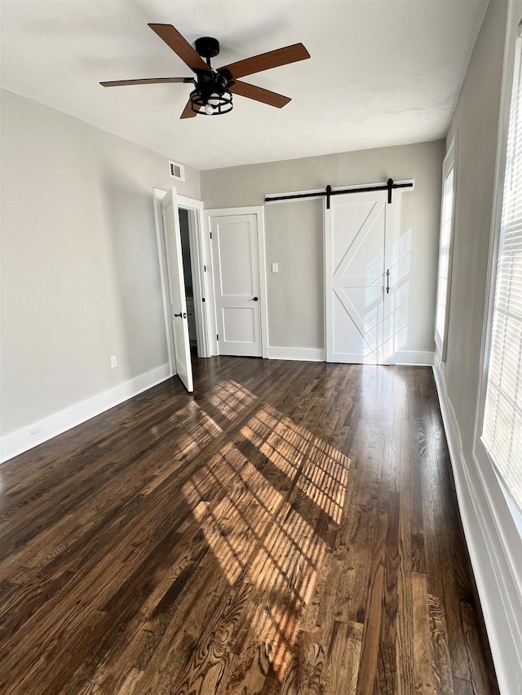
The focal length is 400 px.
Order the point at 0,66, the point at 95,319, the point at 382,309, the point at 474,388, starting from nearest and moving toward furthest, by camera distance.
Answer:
the point at 474,388 → the point at 0,66 → the point at 95,319 → the point at 382,309

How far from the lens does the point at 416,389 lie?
4.18 metres

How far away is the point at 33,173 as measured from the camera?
3.14 metres

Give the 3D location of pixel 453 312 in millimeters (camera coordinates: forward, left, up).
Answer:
(3250, -1574, 287)

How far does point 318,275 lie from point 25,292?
3.53m

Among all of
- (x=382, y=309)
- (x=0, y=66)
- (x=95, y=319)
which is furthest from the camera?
(x=382, y=309)

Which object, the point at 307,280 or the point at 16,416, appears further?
the point at 307,280

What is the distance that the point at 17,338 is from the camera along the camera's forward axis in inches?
120

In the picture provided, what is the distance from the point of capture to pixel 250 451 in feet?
9.75

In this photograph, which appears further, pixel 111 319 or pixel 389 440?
pixel 111 319

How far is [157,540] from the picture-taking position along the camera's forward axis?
2.06 meters

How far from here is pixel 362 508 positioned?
7.37 ft

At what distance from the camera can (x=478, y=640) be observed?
143 cm

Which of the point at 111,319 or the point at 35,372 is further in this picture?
the point at 111,319

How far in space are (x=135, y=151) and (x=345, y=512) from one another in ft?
13.5

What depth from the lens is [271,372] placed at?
5105mm

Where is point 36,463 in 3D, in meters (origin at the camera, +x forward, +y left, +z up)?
(2.95, 1.67, -0.86)

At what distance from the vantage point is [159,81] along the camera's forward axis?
2365 mm

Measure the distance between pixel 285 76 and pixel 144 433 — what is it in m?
2.98

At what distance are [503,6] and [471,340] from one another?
1601mm

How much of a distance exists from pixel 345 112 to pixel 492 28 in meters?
1.74

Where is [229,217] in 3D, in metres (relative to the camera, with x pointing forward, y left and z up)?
(5.68, 0.45, 1.87)

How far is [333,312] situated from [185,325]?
2095mm
